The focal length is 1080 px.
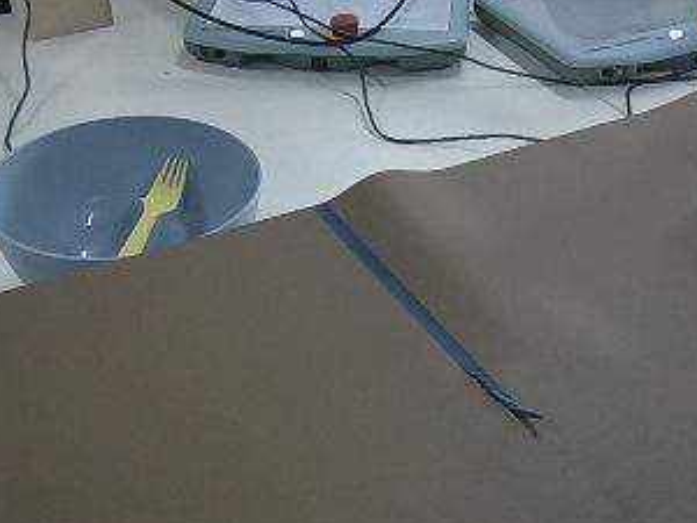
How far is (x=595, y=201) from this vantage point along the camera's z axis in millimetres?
731

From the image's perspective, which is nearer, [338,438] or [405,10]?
[338,438]

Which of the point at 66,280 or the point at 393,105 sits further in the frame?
the point at 393,105

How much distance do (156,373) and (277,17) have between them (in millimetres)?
653

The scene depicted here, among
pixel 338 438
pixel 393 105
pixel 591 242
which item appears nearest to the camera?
pixel 338 438

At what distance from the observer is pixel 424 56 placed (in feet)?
3.66

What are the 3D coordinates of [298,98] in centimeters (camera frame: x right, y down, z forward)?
(-4.9, -15.8, 107.9)

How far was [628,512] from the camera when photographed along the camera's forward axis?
0.50 m

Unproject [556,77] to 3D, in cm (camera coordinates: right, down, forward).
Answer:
(20.9, -18.3, 111.0)

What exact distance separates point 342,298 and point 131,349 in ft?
0.42

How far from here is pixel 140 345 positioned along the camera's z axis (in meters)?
0.61

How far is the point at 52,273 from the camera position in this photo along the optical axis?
70.1 centimetres

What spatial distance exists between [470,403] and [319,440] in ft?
0.28

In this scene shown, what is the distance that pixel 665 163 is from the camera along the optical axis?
77.0 cm

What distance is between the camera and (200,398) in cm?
57.4

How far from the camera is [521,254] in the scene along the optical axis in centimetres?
68.1

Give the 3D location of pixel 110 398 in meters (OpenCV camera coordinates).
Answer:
(-0.127, 0.073, 0.575)

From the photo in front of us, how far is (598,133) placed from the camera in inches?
31.70

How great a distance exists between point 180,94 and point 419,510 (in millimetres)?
680

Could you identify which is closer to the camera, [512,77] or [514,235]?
[514,235]

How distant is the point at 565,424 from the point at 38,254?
354 millimetres

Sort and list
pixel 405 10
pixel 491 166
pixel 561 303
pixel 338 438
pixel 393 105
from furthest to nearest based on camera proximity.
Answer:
1. pixel 405 10
2. pixel 393 105
3. pixel 491 166
4. pixel 561 303
5. pixel 338 438

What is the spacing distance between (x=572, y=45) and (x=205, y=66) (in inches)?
14.74
